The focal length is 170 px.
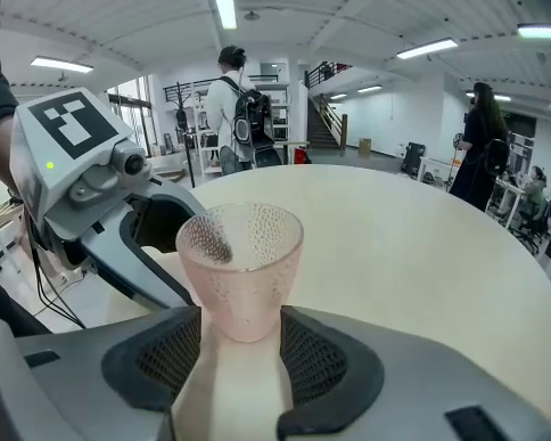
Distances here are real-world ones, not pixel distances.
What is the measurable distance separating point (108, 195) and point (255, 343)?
0.205 m

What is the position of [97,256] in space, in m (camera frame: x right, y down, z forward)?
(-0.117, 0.025, 0.077)

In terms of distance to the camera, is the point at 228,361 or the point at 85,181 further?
the point at 228,361

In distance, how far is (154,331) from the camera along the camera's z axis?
2.24 inches

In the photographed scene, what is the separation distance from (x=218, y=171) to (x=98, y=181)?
3824mm

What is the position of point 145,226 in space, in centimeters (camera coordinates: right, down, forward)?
(-13.7, 0.6, 15.0)

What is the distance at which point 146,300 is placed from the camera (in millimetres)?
94

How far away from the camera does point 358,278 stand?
266 mm

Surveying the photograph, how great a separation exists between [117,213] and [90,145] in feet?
0.186

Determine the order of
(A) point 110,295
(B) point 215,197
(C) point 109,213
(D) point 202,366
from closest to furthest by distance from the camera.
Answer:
(C) point 109,213 → (D) point 202,366 → (A) point 110,295 → (B) point 215,197

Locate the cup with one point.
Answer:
(240, 264)

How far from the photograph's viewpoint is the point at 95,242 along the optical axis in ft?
0.258

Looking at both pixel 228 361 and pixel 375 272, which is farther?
pixel 375 272

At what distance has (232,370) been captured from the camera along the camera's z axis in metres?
0.139

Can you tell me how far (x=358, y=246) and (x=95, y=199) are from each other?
0.398 m

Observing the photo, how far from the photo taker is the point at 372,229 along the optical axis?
402mm

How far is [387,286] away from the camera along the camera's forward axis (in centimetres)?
24.9

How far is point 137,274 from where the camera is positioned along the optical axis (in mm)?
95
